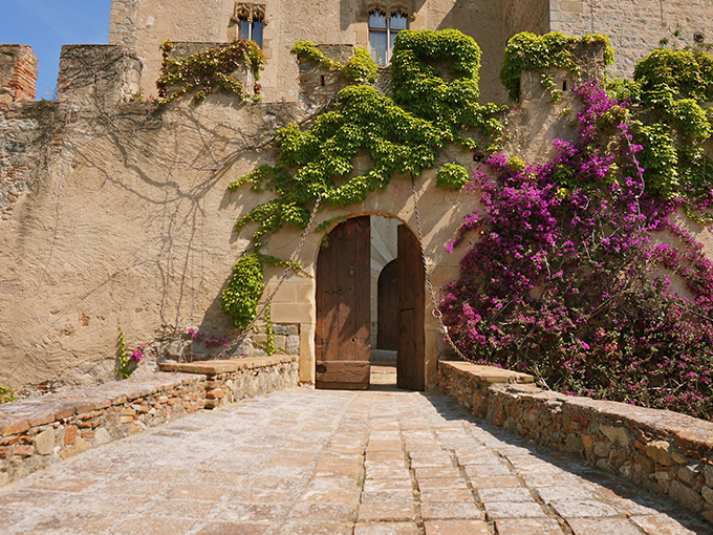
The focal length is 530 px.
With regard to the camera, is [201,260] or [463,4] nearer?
[201,260]

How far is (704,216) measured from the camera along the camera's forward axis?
280 inches

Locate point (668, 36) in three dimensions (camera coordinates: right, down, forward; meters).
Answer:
(6.06, -4.49, 10.25)

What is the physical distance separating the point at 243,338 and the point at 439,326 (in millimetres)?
2621

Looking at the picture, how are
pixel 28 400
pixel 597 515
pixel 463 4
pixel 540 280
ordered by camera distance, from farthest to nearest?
pixel 463 4
pixel 540 280
pixel 28 400
pixel 597 515

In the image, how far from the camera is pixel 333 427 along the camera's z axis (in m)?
4.40

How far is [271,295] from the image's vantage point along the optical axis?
7.18 meters

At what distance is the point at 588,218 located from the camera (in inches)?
275

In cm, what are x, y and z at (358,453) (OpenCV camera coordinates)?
(1, 123, 352)

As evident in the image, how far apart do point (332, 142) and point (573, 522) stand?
5.85m

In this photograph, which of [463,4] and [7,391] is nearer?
[7,391]

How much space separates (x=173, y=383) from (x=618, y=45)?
10.1m

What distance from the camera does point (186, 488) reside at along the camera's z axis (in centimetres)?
268

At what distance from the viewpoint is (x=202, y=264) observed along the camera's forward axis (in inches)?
286

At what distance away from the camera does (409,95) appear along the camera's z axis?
725 centimetres

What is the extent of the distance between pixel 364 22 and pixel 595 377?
27.6 feet

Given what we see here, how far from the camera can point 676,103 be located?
714 cm

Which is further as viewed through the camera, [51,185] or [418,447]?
[51,185]

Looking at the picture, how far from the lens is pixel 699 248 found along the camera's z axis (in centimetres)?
704

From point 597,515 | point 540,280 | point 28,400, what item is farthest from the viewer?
point 540,280

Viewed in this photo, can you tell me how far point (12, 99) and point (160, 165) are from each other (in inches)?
92.6

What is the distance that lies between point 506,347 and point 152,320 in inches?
185

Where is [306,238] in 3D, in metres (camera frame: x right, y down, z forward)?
(-0.68, -0.39, 7.25)
